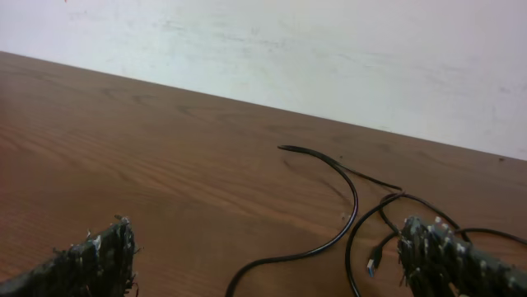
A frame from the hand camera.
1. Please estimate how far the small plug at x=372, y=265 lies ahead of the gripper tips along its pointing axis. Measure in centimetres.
About 13.6 cm
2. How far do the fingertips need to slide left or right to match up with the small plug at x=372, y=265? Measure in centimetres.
Right 11.9 cm
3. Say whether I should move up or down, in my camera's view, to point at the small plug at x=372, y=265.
Down
